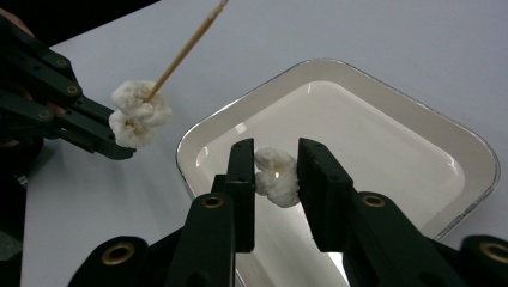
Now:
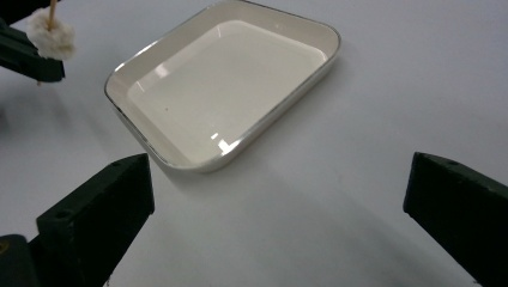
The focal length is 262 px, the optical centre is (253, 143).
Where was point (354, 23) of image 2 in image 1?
[495, 120]
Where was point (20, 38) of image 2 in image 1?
[98, 105]
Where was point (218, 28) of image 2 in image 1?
[307, 87]
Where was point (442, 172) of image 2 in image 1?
on the gripper
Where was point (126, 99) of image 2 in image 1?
[196, 168]
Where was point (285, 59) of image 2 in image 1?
[401, 158]
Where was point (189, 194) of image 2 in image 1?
out of view
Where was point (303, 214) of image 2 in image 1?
out of view
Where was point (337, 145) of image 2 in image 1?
out of view
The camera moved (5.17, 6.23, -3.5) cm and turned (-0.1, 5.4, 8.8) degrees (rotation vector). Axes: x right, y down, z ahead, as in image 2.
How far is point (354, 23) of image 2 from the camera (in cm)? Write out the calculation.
In image 1: (495, 120)
Lens distortion: small
Corrected for the turn = (495, 120) rotated by (0.1, -5.4, -8.8) degrees = (447, 89)
Shift in x = 447 - 354 = 93 px
Pixels from centre = 447 - 253 = 194 px
Depth = (focal length * move right - pixels from centre * move ahead) / shift = (262 * 5.17 - 194 * (-3.5)) / 93 = (1354.54 - (-679)) / 93 = 2033.54 / 93 = 21.9 cm
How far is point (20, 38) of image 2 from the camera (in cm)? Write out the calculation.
In image 1: (98, 105)
Lens distortion: small
Corrected for the turn = (98, 105) rotated by (0.1, -5.4, -8.8) degrees = (58, 130)
Shift in y = 130 - 38 = 92 px
Pixels from centre = 130 - 143 = -13 px
Depth = (focal length * move down - pixels from centre * move ahead) / shift = (262 * 6.23 - (-13) * (-3.5)) / 92 = (1632.26 - 45.5) / 92 = 1586.76 / 92 = 17.2 cm
